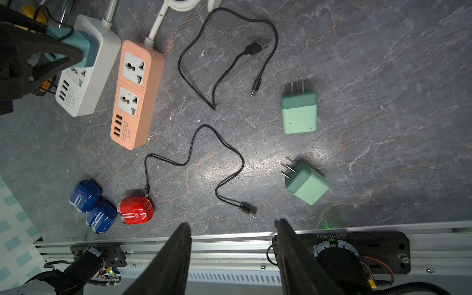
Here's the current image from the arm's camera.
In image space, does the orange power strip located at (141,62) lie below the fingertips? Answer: no
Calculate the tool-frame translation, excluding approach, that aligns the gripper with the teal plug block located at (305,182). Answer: 102mm right, 63mm down
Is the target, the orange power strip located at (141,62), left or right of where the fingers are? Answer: left
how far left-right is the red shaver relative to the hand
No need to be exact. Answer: 198mm left
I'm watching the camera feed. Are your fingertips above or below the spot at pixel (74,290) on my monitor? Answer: above
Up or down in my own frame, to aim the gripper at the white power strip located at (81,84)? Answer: up
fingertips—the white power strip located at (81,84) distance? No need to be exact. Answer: 342mm
